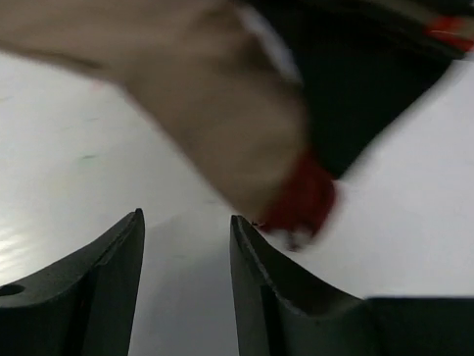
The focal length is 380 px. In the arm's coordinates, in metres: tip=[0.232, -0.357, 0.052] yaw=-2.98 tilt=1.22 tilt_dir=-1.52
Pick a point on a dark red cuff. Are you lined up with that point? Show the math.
Dark red cuff: pixel (302, 208)
Going straight down, the gripper lands at: (166, 238)
Gap right in the picture ≈ 0.063 m
Gap up in the picture ≈ 0.016 m
Picture right, in the arm's axes = (cos(yaw), sin(yaw)) = (cos(-2.98), sin(-2.98)) = (-0.987, -0.161)
Picture up, in the arm's axes = (-sin(yaw), cos(yaw)) = (0.161, -0.987)
Move = gap right × picture right + gap up × picture up = 0.063 × (-0.987, -0.161) + 0.016 × (0.161, -0.987) = (-0.060, -0.026) m
Target = tip + move = (0.232, -0.357) + (-0.060, -0.026) = (0.172, -0.383) m
Distance to move = √((-0.060)² + (-0.026)²) = 0.065 m
Lined up (within 0.02 m)? 0.065 ≥ 0.02, so no
